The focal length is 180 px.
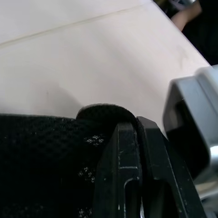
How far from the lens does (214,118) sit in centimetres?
7.3

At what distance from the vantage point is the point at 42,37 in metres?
0.24

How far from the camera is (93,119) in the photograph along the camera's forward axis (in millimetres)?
100

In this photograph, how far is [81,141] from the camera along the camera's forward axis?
3.64 inches

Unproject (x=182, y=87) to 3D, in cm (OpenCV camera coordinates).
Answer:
(3.4, -1.0, 8.2)

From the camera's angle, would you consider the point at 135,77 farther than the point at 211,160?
Yes

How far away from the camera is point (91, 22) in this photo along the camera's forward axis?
31.6 cm

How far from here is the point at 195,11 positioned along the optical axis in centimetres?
85.3

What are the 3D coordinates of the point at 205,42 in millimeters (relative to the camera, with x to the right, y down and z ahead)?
(472, -325, 847)

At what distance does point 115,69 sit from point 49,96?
0.13m

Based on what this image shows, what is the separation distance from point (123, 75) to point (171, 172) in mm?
246

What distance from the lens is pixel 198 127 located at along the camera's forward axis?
72mm

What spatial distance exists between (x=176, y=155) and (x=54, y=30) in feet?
0.84

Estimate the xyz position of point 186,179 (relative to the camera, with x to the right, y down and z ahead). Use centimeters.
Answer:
(2.5, 2.3, 5.6)

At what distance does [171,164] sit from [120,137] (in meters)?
0.02

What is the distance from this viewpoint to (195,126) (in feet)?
0.24

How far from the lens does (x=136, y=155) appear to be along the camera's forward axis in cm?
6.1

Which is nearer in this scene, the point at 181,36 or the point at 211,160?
the point at 211,160

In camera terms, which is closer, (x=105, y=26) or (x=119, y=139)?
(x=119, y=139)

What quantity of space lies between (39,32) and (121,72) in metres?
0.13

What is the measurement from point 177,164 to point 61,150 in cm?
5.4

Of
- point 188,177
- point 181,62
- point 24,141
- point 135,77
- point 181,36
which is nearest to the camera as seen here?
point 188,177

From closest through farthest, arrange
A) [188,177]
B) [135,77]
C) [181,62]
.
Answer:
[188,177], [135,77], [181,62]
